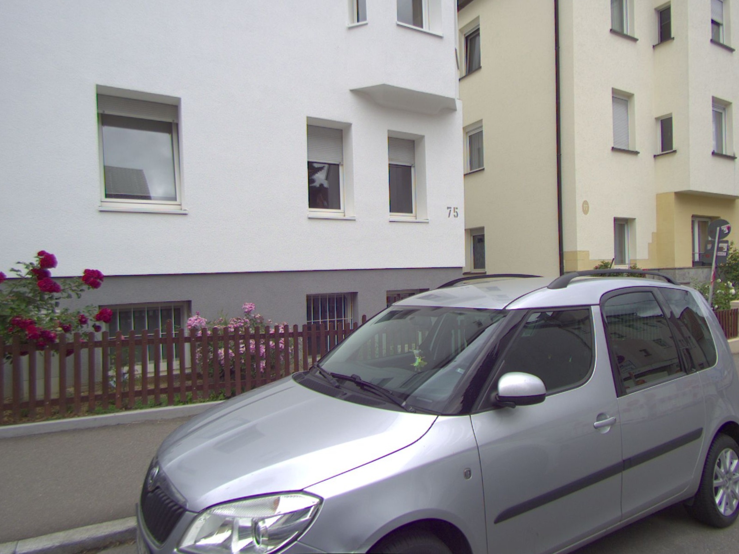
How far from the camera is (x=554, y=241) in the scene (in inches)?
500

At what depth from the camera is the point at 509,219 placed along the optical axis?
46.0ft

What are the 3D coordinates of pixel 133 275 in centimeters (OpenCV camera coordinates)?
(-327, -2, 619)

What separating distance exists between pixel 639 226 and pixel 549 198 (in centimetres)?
325

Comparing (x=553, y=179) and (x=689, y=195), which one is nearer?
(x=553, y=179)

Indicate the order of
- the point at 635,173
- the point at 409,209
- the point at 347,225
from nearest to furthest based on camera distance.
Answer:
the point at 347,225, the point at 409,209, the point at 635,173

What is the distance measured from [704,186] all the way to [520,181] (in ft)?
18.0

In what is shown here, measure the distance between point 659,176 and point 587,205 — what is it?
327cm

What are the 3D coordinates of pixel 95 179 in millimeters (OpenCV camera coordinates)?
(-3765, -1287, 6143)

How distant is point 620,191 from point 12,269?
46.4ft

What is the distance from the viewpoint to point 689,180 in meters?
13.5

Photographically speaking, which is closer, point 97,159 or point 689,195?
point 97,159

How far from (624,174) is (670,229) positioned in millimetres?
2180

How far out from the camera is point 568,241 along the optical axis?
12.3 meters

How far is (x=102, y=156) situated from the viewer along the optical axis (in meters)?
6.56

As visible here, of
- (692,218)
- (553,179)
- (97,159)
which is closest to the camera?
(97,159)

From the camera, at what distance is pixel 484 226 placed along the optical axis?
14886 millimetres

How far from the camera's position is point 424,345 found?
3.58m

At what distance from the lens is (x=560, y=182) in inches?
490

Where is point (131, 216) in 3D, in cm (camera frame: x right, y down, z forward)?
(-327, -80, 615)

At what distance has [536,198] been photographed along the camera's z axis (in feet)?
43.2

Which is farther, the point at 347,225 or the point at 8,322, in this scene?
the point at 347,225

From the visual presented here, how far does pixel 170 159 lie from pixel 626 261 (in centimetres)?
1275
